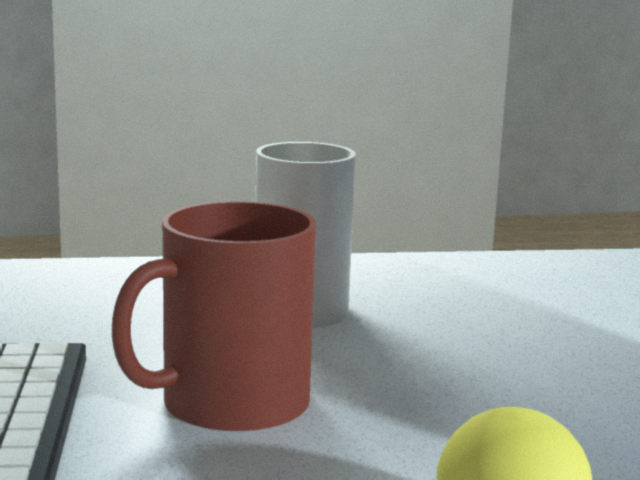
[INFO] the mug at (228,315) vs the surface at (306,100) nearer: The mug at (228,315)
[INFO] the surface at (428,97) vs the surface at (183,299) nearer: The surface at (183,299)
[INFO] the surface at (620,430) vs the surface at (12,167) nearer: The surface at (620,430)
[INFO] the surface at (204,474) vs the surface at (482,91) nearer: The surface at (204,474)
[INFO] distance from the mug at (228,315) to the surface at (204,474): 0.3 feet
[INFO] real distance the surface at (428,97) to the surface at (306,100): 0.8 feet
